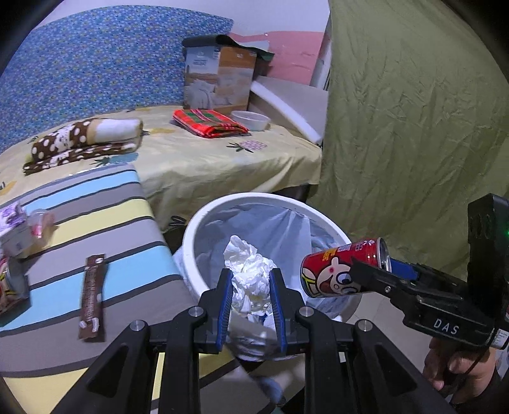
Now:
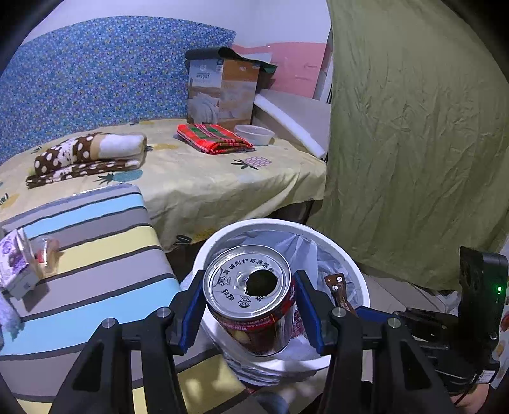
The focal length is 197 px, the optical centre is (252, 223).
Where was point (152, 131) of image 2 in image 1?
[148, 117]
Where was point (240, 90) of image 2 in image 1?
[237, 76]
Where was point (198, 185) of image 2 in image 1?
[193, 166]
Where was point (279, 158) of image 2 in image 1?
[274, 142]
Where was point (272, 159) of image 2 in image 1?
[268, 143]
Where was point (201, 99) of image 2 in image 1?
[198, 86]
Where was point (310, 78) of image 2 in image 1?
[307, 65]
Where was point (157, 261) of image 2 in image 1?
[150, 231]
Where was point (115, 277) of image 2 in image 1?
[107, 246]
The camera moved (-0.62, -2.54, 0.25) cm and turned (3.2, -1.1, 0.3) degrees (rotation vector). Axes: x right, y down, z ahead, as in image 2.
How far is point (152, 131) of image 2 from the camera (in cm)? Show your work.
Same point in image 1: (148, 117)
Lens distortion: too large to triangulate
Depth by eye ≈ 93.7 cm
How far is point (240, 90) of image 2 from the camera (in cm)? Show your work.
Same point in image 1: (237, 76)
Lens distortion: too large to triangulate
Depth by eye ≈ 100.3 cm
